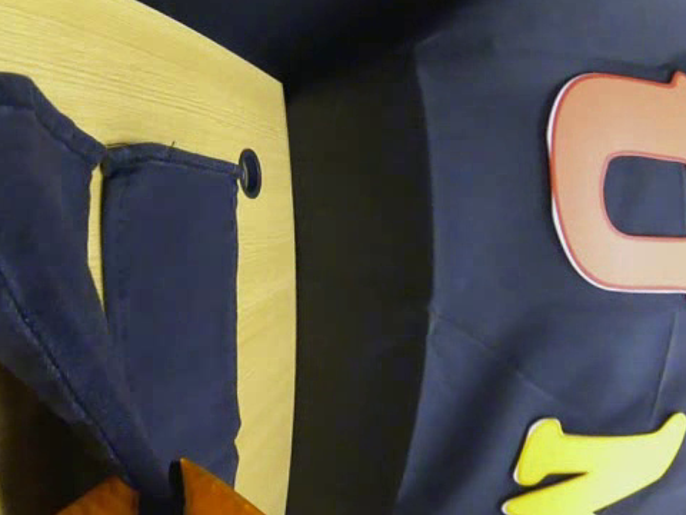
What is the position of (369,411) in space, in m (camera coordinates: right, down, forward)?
(0.044, 0.216, 0.556)

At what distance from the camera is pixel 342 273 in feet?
1.858

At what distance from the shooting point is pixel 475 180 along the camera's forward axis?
46.5 cm

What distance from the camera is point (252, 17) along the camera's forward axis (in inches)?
21.44

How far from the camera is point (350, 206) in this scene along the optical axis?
0.553 m

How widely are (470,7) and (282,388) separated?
1.844 feet

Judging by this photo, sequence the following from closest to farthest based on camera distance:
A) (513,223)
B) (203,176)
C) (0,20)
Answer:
(0,20)
(203,176)
(513,223)

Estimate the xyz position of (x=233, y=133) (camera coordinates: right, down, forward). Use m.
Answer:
(-0.100, -0.139, 0.428)

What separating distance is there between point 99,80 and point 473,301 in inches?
16.53

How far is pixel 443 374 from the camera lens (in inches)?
19.91

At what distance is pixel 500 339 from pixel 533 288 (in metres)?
0.074

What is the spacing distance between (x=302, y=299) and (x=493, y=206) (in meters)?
0.282

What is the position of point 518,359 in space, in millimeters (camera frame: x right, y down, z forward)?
(211, 123, 494)

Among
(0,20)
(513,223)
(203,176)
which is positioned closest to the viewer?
(0,20)

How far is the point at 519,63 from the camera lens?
42.7cm

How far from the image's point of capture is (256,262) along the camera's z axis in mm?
473

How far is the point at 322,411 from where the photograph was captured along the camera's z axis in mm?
592

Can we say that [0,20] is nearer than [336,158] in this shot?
Yes

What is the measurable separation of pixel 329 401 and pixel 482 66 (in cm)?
49.2

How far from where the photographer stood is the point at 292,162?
23.21 inches

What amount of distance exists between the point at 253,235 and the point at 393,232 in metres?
0.163

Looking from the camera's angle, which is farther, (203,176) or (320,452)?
(320,452)

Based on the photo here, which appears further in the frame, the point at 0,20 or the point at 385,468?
the point at 385,468
